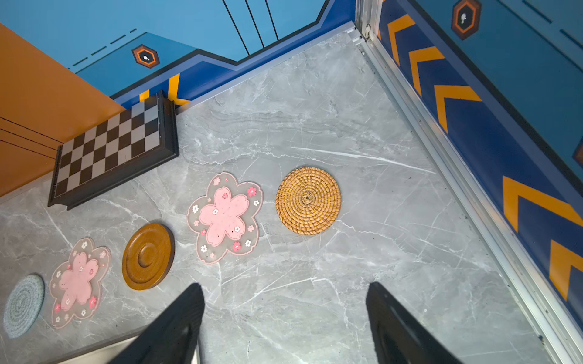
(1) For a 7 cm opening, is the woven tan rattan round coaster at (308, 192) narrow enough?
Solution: no
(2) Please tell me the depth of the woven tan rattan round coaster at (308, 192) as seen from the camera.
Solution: approx. 33.9 cm
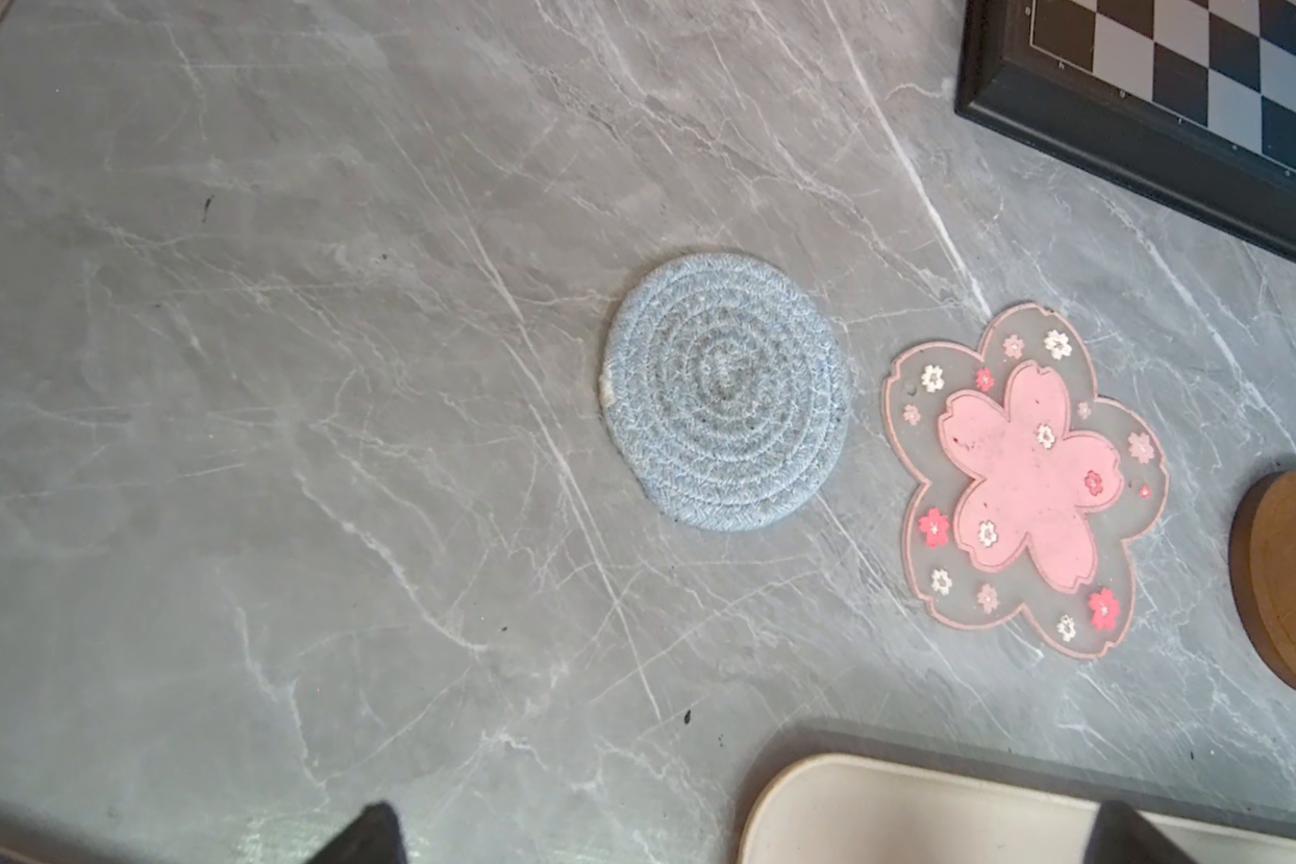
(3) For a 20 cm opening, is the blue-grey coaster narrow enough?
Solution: yes
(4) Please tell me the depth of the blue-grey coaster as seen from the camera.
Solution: approx. 28.5 cm
